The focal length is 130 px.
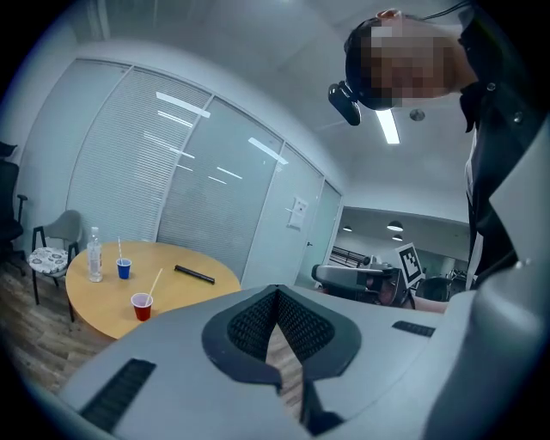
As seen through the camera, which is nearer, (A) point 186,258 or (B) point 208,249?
(A) point 186,258

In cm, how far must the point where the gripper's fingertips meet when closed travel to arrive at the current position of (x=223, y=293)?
68.7

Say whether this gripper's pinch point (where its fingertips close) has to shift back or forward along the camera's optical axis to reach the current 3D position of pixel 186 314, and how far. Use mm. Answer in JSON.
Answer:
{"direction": "back", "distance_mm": 45}

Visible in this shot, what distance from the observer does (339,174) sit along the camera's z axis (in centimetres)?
273.5

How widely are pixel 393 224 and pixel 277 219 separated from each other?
374.1 centimetres

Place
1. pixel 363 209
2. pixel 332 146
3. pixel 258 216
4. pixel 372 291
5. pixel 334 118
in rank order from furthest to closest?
pixel 363 209 → pixel 332 146 → pixel 334 118 → pixel 258 216 → pixel 372 291

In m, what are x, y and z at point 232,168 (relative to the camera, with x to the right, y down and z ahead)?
(-0.478, -0.585, 1.368)

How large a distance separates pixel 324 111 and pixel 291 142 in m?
1.041

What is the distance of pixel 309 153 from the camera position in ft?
6.776

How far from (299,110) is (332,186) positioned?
63.00 inches

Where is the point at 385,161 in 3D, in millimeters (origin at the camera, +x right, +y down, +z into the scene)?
(2599, -1363, 2357)

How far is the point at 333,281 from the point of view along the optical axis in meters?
0.164

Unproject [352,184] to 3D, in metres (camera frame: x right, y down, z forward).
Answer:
(1.957, -0.893, 2.919)

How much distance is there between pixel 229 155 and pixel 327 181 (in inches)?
76.91

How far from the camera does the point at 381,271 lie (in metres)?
0.155

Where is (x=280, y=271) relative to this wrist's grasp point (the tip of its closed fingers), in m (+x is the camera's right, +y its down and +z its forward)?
(0.086, 0.815, 1.952)

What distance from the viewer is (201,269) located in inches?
31.57

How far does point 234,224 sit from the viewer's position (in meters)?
1.489

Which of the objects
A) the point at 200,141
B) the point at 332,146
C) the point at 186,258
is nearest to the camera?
the point at 186,258

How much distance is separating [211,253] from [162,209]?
2.307 feet

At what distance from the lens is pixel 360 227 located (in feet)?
17.787

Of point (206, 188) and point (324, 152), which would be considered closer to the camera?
point (206, 188)

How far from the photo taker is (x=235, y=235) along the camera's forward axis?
59.58 inches

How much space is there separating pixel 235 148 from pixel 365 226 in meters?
6.154

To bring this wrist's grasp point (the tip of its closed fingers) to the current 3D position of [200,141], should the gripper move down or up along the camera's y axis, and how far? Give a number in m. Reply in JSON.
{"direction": "up", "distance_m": 0.868}

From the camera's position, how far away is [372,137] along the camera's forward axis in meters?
1.971

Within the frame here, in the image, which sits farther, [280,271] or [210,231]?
[280,271]
